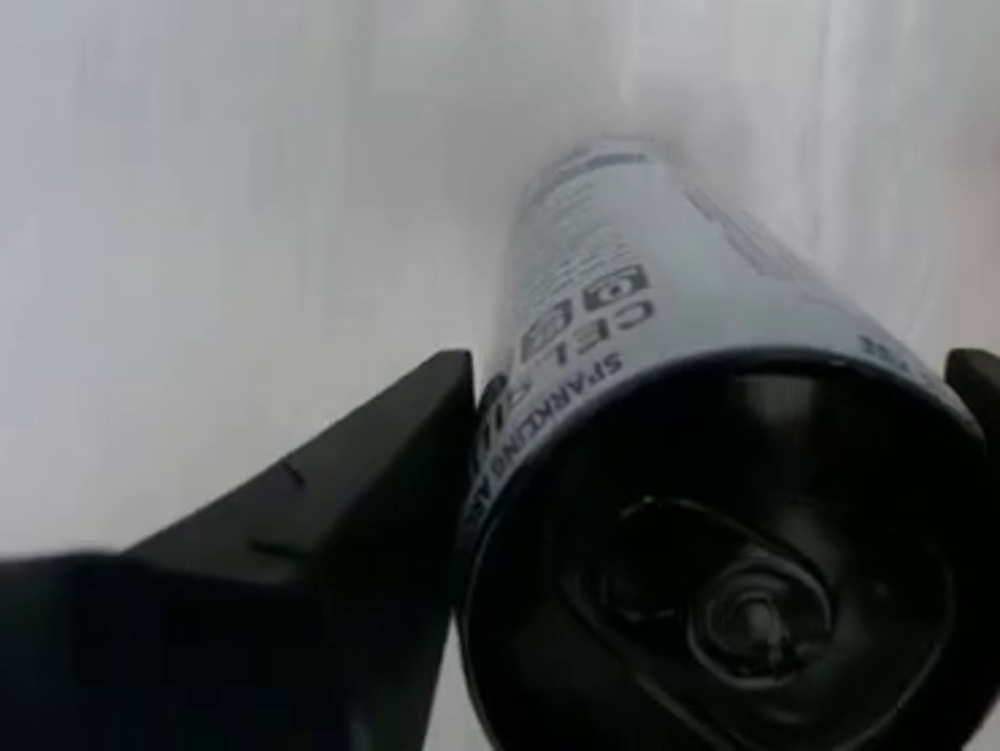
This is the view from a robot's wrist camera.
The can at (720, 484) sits 1.1 inches from the gripper's fingertips.
